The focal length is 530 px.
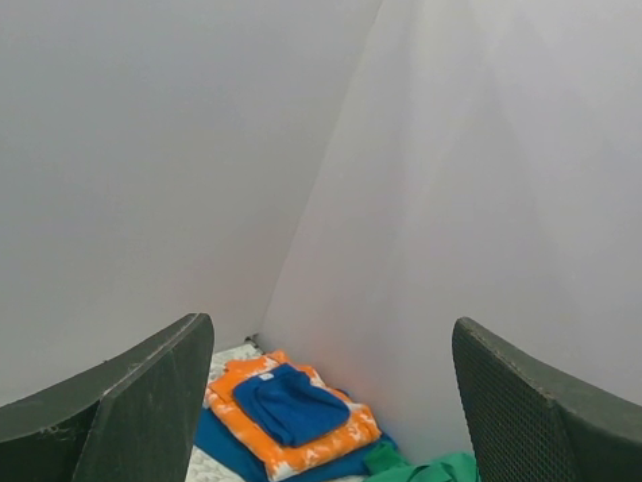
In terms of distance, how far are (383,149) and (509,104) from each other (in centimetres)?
24.4

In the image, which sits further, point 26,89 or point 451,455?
point 451,455

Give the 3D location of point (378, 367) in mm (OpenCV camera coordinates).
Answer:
(114, 251, 1035)

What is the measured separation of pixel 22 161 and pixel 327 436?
64.1 cm

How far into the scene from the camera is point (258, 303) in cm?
119.3

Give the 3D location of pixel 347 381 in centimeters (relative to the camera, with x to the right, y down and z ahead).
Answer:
(5.5, 29.3, 109.1)

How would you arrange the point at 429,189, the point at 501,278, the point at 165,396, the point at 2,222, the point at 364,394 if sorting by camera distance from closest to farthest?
the point at 165,396 < the point at 2,222 < the point at 501,278 < the point at 429,189 < the point at 364,394

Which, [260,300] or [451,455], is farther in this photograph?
[260,300]

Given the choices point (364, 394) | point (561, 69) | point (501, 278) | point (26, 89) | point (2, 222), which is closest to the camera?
point (26, 89)

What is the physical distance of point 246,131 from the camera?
0.913 metres

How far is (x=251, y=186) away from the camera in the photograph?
0.987 metres

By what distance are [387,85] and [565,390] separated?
3.066 ft

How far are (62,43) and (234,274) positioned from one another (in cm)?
54.7

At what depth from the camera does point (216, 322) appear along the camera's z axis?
111.7cm

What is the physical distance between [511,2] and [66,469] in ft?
2.941

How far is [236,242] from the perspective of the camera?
3.406 ft

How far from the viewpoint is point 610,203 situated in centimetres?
73.7

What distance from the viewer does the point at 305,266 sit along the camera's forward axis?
45.06 inches

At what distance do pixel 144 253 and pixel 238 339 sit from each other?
38.8 cm

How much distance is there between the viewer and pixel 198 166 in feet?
2.892

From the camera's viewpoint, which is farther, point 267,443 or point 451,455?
point 267,443

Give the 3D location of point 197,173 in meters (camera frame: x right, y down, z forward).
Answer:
(-0.204, -0.111, 0.888)

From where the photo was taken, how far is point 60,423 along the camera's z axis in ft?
0.242
